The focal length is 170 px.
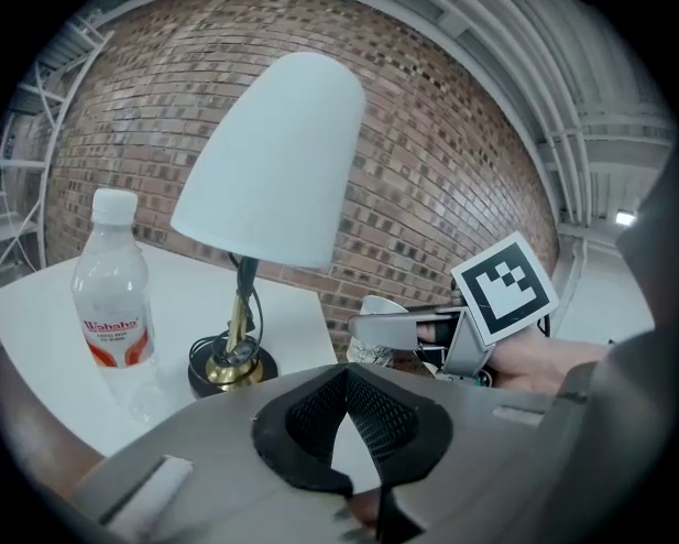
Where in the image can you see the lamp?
(275, 158)

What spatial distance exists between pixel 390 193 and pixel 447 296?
681 mm

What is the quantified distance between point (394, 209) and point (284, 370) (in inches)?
26.12

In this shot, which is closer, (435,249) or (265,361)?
(265,361)

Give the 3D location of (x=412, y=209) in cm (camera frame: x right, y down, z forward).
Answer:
(31.4, -27.1, 66.2)

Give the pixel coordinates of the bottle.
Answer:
(113, 294)

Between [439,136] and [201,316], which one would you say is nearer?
[201,316]

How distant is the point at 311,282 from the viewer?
651 mm

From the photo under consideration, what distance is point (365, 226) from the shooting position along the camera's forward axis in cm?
63.7

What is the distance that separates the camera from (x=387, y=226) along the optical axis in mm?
659

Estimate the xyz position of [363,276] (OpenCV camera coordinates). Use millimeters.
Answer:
(103, 21, 700)

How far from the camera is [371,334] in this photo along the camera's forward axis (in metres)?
0.161

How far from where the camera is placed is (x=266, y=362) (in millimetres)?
232

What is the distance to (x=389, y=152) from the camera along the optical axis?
0.568 meters

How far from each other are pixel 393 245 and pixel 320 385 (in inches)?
26.81

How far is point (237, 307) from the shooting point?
168 mm

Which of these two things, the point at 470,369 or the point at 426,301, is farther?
the point at 426,301

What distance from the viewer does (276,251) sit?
0.329ft

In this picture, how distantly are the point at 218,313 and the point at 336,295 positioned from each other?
45.4 centimetres
